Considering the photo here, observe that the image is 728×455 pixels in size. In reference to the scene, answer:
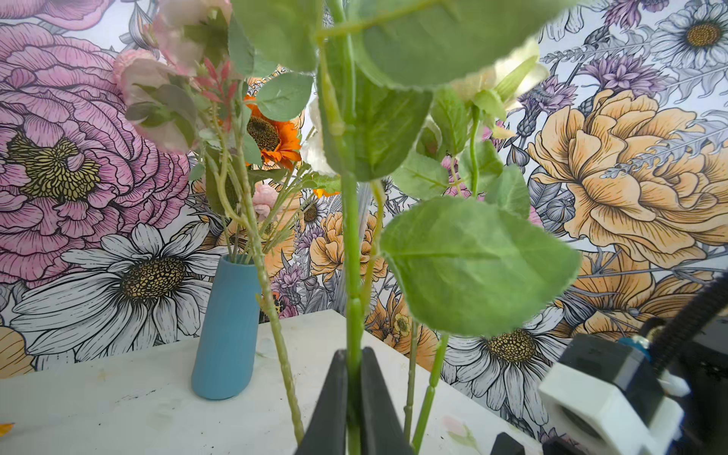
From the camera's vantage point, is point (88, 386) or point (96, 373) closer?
point (88, 386)

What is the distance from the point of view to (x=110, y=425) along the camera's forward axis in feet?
1.14

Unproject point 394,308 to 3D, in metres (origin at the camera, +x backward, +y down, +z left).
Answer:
(-0.823, 0.269, -0.127)

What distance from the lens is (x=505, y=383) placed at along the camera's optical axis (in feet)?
2.01

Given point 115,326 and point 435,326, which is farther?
point 115,326

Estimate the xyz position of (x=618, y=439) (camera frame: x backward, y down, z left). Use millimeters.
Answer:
(-120, 97, -124)

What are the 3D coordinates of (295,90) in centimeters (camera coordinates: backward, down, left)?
(-17.3, -8.2, 4.0)

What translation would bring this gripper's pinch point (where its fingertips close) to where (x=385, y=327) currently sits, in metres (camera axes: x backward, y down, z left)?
(-0.745, 0.284, -0.100)

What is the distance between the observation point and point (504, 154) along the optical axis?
66.2cm

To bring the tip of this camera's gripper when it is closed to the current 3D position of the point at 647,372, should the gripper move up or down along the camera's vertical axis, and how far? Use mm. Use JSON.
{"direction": "down", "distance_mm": 18}

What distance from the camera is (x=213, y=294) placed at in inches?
16.65

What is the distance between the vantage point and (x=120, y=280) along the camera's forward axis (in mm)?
476

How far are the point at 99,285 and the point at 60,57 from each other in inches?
13.67

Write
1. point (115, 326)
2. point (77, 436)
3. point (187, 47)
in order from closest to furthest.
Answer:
point (187, 47) → point (77, 436) → point (115, 326)

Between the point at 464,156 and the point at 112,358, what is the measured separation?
0.65 meters

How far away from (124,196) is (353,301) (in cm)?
56.3

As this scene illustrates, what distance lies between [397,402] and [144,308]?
54.0 cm

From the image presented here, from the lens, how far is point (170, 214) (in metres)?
0.52

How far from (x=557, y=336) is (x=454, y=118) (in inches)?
24.07

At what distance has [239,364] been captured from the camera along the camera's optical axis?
0.43 m

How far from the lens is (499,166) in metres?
0.19

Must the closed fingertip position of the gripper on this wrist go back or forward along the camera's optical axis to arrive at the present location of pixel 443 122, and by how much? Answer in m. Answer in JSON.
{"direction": "forward", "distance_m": 0.100}

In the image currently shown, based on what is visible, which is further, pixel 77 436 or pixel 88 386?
pixel 88 386

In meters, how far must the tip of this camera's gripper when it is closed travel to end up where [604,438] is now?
0.14

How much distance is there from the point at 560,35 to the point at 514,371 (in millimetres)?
756

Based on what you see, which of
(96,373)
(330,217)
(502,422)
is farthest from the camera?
(330,217)

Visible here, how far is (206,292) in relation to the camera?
0.59 m
